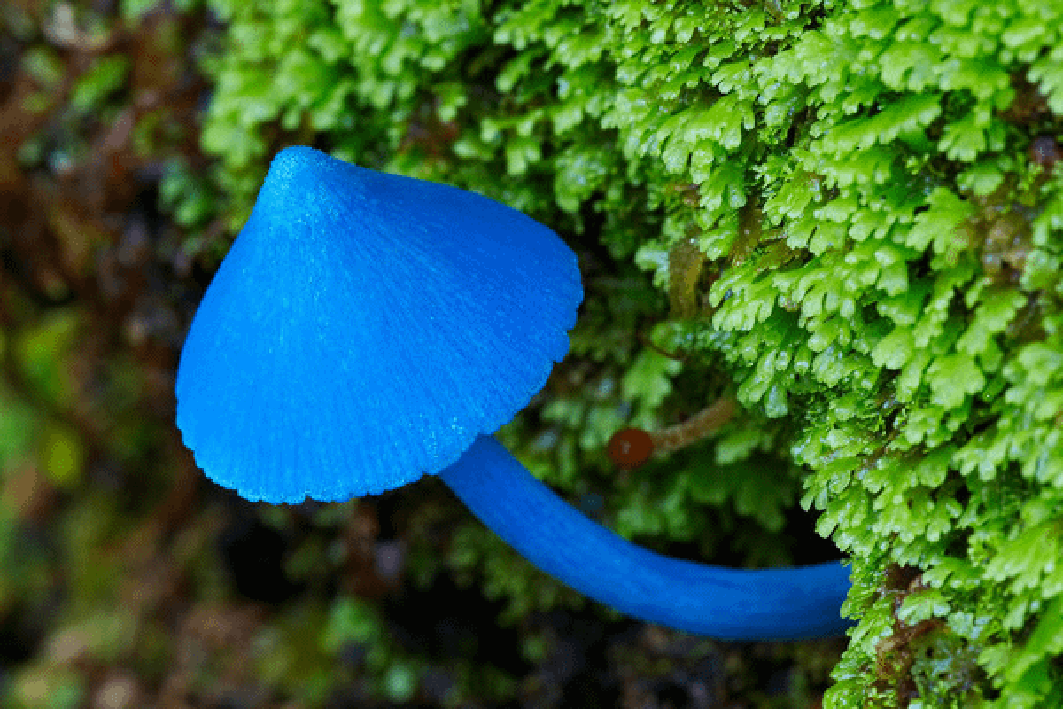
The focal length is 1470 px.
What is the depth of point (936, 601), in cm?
8.4
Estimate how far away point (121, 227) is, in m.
0.134
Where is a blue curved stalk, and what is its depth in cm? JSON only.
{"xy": [642, 568], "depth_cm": 10.1}
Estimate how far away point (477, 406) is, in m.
0.088
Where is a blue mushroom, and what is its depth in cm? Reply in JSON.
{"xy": [427, 381], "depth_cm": 8.8}
